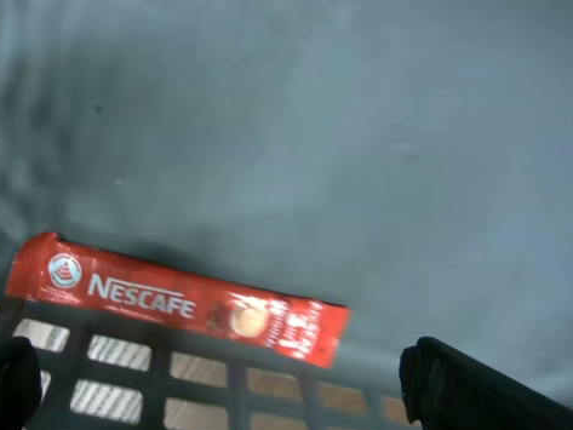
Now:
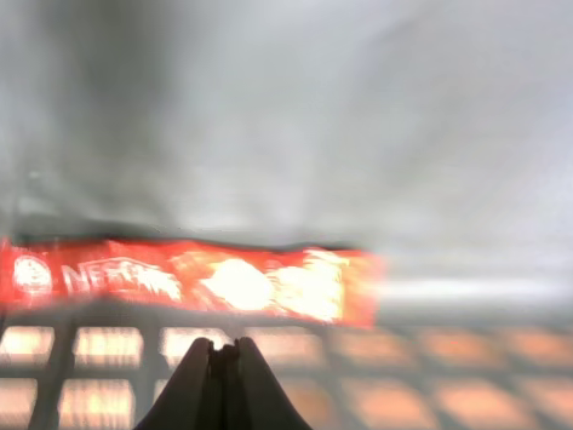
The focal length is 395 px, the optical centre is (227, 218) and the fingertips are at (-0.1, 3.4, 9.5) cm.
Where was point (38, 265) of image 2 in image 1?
[73, 267]
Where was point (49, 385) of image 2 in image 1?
[60, 382]
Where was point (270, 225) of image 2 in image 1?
[278, 276]
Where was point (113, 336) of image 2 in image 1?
[127, 349]
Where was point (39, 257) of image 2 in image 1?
[77, 259]
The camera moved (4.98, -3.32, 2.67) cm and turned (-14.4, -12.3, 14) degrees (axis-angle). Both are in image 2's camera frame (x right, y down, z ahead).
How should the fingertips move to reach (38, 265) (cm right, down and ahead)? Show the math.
Same point in image 1: (73, 267)
Lens distortion: small
Corrected for the turn = (73, 267) rotated by (14.4, 12.3, -14) degrees = (168, 192)
Parallax in x = 168 - 38 = 130 px
Pixels from centre = 168 - 227 = -59 px
Depth = (focal length * move right - pixels from centre * move ahead) / parallax = (395 * 4.98 - (-59) * 2.67) / 130 = (1967.1 - (-157.53)) / 130 = 2124.63 / 130 = 16.3 cm
Right of the camera = (x - centre x) * depth / focal length = (38 - 227) * 16.3 / 395 = -7.8 cm
Down from the camera = (y - centre y) * depth / focal length = (265 - 218) * 16.3 / 395 = 1.9 cm
Offset = (right, down, depth) - fingertips = (-7.8, 1.9, 16.3) - (-0.1, 3.4, 9.5) = (-7.7, -1.5, 6.8) cm
Would closing now pinch that exact spot? no
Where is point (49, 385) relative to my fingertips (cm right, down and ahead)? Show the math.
Same point in image 1: (60, 382)
Lens distortion: small
Corrected for the turn = (60, 382) rotated by (14.4, 12.3, -14) degrees = (188, 291)
Parallax in x = 188 - 49 = 139 px
Pixels from centre = 188 - 227 = -39 px
Depth = (focal length * move right - pixels from centre * move ahead) / parallax = (395 * 4.98 - (-39) * 2.67) / 139 = (1967.1 - (-104.13)) / 139 = 2071.23 / 139 = 14.9 cm
Right of the camera = (x - centre x) * depth / focal length = (49 - 227) * 14.9 / 395 = -6.7 cm
Down from the camera = (y - centre y) * depth / focal length = (385 - 218) * 14.9 / 395 = 6.3 cm
Offset = (right, down, depth) - fingertips = (-6.7, 6.3, 14.9) - (-0.1, 3.4, 9.5) = (-6.6, 2.9, 5.4) cm
Would closing now pinch that exact spot? no
